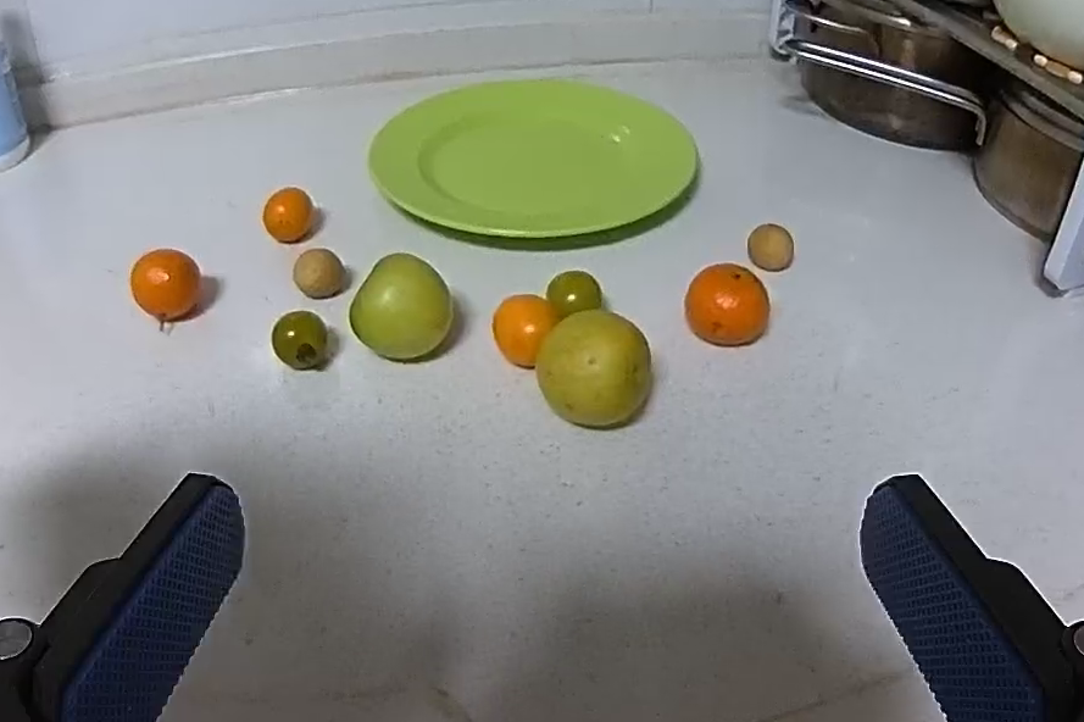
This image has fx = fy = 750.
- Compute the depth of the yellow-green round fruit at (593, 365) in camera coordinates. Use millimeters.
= 308
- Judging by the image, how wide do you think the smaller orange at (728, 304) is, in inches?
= 1.6
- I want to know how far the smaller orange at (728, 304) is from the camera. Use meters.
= 0.360
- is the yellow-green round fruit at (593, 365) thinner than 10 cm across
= Yes
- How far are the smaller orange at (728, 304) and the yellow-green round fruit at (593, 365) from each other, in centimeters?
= 8.9
